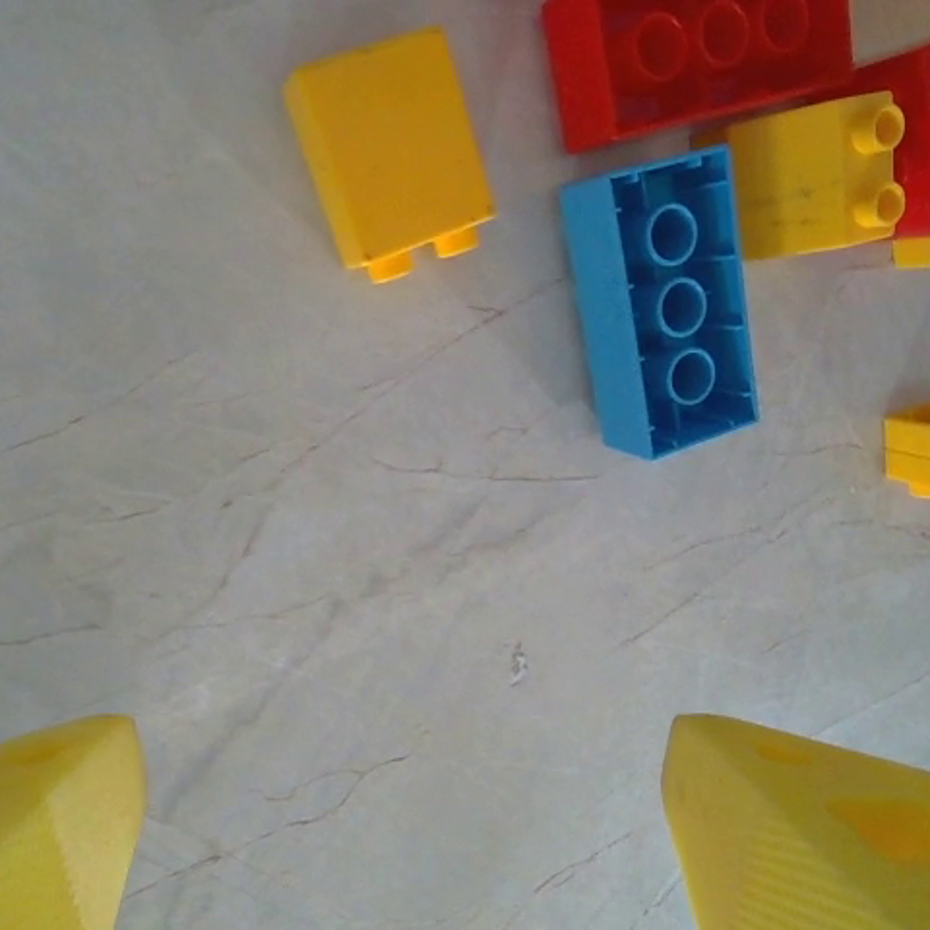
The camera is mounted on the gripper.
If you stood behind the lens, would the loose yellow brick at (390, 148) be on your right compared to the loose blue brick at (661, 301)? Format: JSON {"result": "no"}
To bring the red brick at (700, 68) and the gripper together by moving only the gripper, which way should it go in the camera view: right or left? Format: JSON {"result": "right"}
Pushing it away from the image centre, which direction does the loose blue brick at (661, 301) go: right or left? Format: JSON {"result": "right"}
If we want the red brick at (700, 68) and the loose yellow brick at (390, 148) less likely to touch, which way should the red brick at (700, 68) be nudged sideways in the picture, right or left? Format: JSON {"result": "right"}
